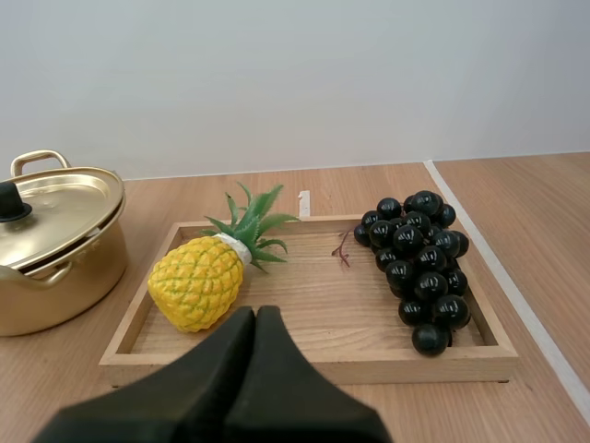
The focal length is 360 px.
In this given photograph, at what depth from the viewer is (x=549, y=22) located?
1.240 ft

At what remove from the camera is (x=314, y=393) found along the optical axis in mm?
61

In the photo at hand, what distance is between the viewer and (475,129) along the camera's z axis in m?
0.45

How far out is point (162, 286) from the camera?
233 millimetres

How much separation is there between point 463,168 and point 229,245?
32.9cm

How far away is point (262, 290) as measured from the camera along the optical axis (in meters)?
0.29

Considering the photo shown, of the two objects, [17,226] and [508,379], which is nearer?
[508,379]

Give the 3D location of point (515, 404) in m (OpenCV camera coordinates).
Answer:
(0.129, 0.107, 0.211)

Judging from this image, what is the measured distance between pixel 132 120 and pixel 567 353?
49.6 centimetres

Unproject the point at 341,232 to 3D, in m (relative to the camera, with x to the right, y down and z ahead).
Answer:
(0.041, 0.007, 0.347)

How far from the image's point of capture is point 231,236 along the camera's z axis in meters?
0.28

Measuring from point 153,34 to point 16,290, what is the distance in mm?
297

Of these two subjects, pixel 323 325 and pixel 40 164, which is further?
pixel 40 164

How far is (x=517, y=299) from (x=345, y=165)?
271 mm

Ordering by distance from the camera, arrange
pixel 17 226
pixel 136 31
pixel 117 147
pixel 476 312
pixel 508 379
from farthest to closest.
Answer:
pixel 117 147 → pixel 136 31 → pixel 17 226 → pixel 476 312 → pixel 508 379

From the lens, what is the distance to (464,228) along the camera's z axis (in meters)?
0.35

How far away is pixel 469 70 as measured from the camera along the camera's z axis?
0.41m

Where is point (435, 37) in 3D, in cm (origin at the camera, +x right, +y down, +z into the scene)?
(14.9, -20.6, 38.8)

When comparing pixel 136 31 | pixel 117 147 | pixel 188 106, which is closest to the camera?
pixel 136 31

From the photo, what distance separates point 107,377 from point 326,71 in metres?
0.37

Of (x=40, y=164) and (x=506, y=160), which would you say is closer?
(x=506, y=160)

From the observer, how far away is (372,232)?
27.8 cm

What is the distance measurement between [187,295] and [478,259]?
24.6cm
